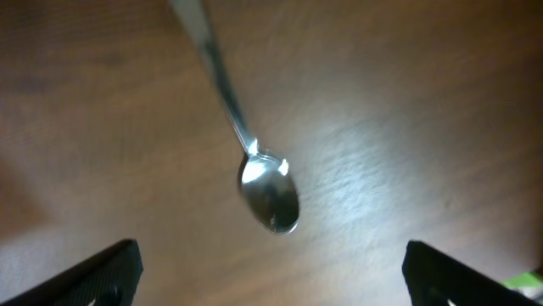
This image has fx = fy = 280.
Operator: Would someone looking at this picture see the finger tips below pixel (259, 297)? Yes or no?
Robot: No.
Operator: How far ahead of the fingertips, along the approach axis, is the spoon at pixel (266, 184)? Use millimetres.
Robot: Roughly 117 mm ahead of the tips.
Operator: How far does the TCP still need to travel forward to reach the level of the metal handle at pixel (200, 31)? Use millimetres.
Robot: Something like 121 mm.
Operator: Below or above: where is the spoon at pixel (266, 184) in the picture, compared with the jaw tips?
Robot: In the picture, the spoon at pixel (266, 184) is above the jaw tips.
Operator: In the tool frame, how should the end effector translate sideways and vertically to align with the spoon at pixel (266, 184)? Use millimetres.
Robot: To line the gripper up with the spoon at pixel (266, 184) in its own frame, it should move 2 mm to the left and 43 mm down.
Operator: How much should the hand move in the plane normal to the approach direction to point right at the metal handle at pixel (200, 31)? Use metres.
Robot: Go 0.045 m to the left and 0.069 m up.
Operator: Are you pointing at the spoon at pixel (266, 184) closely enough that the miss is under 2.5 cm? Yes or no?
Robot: No.
